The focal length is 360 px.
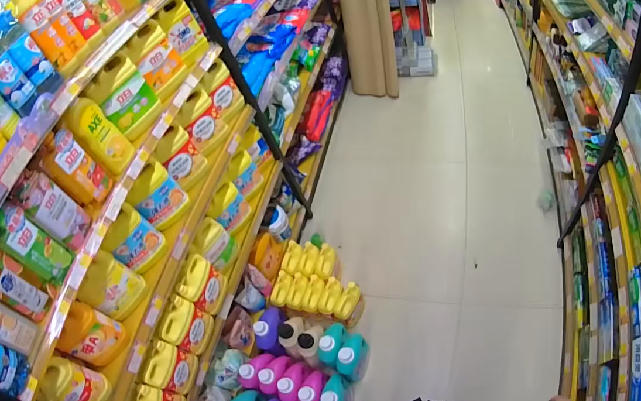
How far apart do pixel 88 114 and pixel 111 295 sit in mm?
454

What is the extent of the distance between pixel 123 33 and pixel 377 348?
1.391m

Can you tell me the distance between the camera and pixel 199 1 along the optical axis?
36.82 inches

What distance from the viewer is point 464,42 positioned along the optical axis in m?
2.244

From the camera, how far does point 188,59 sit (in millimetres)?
972

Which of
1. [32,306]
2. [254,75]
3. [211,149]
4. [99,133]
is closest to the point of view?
[32,306]

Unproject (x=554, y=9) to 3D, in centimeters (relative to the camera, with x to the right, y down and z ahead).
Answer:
(103.7, -81.0, 116.4)

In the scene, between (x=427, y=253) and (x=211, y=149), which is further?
(x=427, y=253)

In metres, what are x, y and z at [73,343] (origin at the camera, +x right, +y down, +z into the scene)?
(-0.586, 0.353, 0.670)

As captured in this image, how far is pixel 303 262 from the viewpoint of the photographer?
1.503 metres

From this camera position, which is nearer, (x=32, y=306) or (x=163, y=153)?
(x=32, y=306)

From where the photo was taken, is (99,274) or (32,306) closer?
(32,306)

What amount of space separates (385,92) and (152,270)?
5.880 feet

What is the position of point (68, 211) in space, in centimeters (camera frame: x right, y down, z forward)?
(-54.2, 2.9, 64.2)

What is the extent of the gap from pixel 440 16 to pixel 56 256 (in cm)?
288.9

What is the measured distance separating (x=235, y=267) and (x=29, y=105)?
88.9 centimetres

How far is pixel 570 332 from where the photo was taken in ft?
3.355

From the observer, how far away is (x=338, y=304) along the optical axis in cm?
135.6

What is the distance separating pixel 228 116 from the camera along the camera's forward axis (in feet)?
3.911

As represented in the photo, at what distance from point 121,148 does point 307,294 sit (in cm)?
92.6

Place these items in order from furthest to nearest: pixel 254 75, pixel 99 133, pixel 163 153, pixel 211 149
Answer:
pixel 254 75 > pixel 211 149 > pixel 163 153 > pixel 99 133

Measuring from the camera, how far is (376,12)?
1.882 metres

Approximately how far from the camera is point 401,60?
2.189 m
